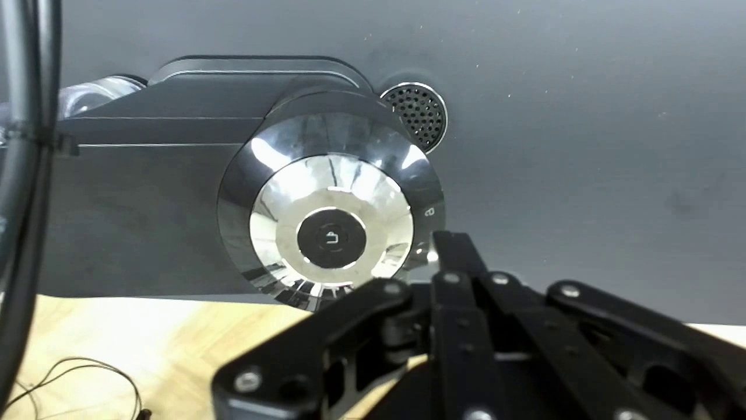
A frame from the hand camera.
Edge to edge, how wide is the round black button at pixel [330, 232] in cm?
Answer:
approximately 3.9 centimetres
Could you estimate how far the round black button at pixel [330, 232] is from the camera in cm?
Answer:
approximately 24.6 centimetres
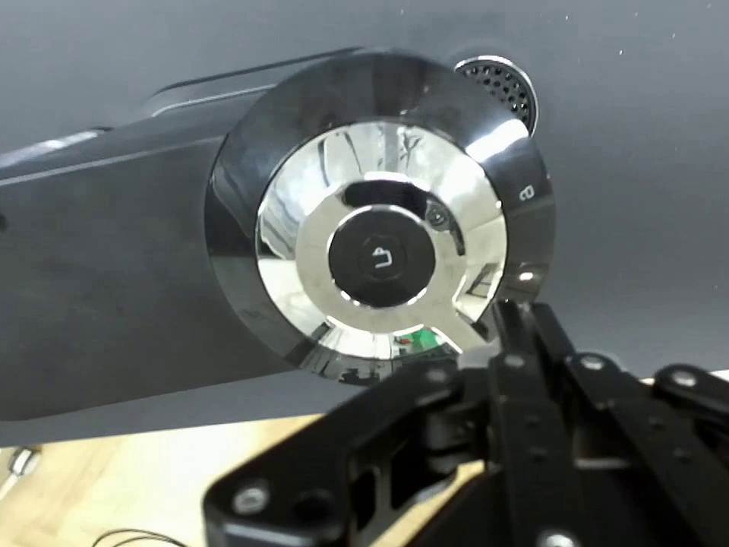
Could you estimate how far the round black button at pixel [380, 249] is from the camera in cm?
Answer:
approximately 20.6 centimetres
